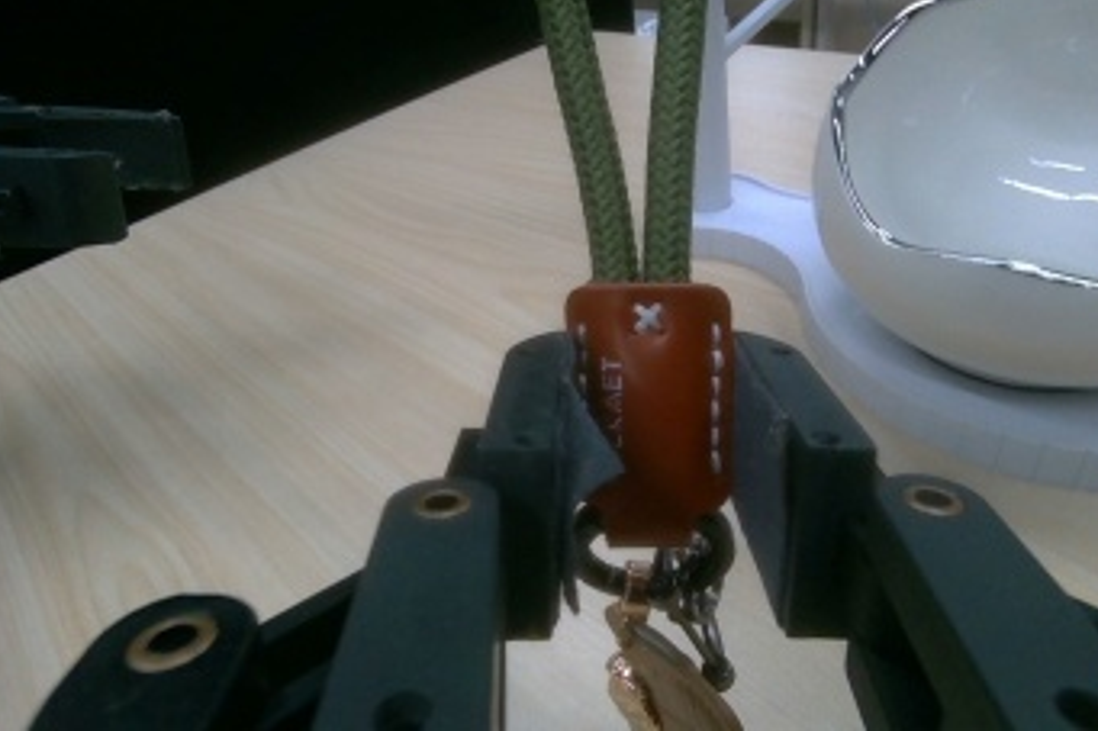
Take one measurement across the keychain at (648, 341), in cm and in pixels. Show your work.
Physical size ≈ 1.9 cm
Opposite edges: (573, 347), (727, 336)
Size in pixels = √((727 - 573)² + (347 - 336)²) = 154 px
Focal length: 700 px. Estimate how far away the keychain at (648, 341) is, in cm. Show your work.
Distance = focal length × physical size / size in pixels = 700 × 1.9 / 154 = 8.6 cm
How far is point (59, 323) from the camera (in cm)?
35.7
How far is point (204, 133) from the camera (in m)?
0.544
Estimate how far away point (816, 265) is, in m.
0.274
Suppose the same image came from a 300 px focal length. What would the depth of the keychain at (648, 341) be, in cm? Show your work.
Distance = focal length × physical size / size in pixels = 300 × 1.9 / 154 = 3.7 cm
